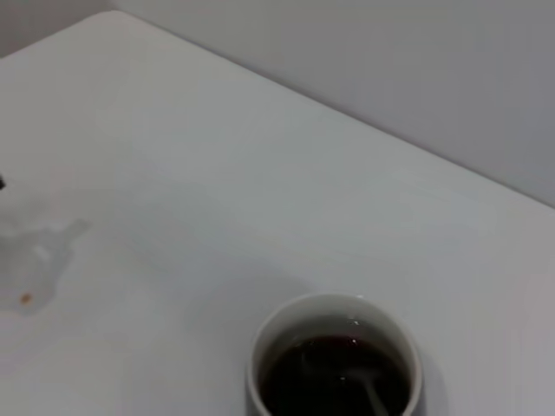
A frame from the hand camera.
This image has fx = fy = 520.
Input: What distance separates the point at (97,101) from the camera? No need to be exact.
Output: 53 centimetres.
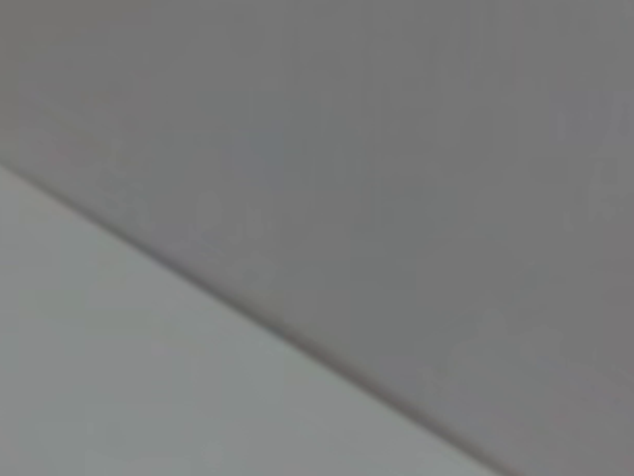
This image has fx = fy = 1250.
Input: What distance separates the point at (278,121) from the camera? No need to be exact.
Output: 55 centimetres.
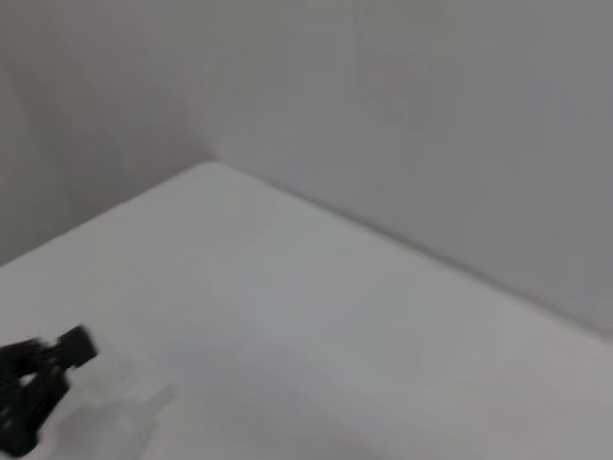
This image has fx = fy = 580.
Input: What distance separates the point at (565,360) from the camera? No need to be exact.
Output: 41 centimetres.
